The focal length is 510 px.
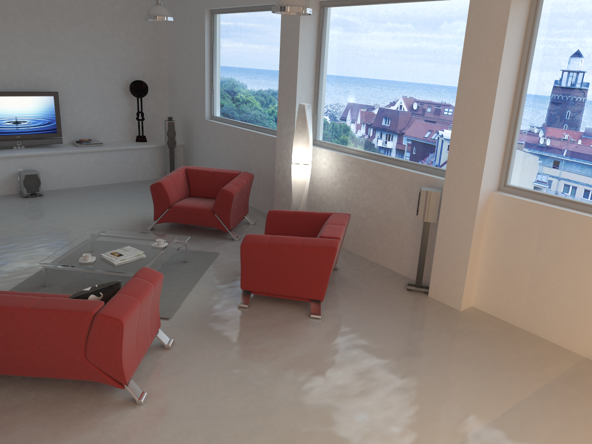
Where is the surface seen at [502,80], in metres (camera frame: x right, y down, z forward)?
(1.79, -1.23, 4.45)

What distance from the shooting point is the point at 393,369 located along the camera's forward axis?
160 inches

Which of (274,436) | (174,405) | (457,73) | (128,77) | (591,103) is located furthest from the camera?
(128,77)

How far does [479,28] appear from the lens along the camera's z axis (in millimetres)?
4478

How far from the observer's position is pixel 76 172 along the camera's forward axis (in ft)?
28.7

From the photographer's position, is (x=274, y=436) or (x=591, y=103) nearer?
(x=274, y=436)

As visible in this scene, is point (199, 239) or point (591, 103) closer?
point (591, 103)

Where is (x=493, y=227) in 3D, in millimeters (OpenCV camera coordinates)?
(1881, 52, 4884)

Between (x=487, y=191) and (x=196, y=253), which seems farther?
(x=196, y=253)

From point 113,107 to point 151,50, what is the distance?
51.5 inches

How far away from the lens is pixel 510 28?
431 cm

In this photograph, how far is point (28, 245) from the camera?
20.3 ft

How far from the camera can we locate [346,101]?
6371 millimetres

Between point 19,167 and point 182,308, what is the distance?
503 centimetres

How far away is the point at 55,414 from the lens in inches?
133

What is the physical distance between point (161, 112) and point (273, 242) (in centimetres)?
624

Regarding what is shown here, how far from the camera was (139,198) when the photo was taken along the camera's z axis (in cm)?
839

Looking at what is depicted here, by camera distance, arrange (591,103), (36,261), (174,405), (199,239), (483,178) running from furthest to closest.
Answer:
1. (199,239)
2. (36,261)
3. (483,178)
4. (591,103)
5. (174,405)

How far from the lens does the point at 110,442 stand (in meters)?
3.16

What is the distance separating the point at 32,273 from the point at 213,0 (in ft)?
17.0

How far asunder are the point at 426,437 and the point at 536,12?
357 centimetres

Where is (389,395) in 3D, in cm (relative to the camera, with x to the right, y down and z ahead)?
(68, 127, 374)

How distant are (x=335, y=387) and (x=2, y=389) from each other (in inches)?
92.7
